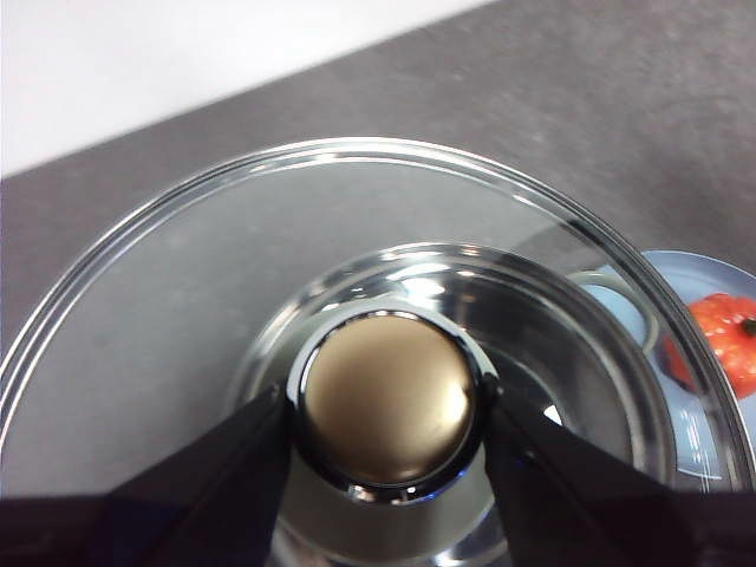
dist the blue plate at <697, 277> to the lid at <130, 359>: 0.52m.
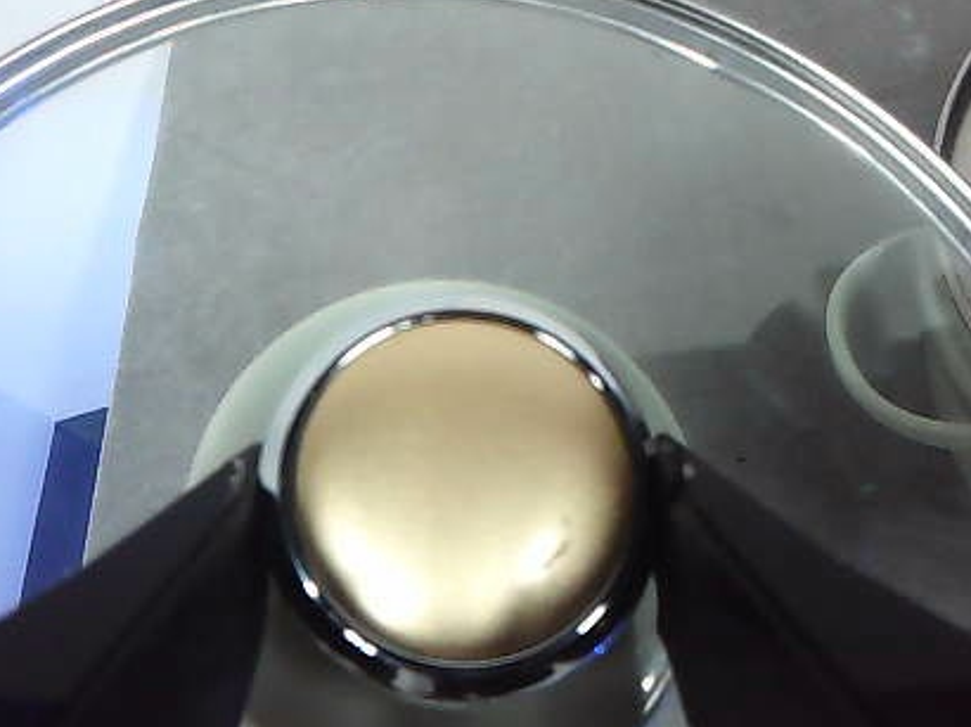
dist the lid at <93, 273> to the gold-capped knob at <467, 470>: 0.98m.
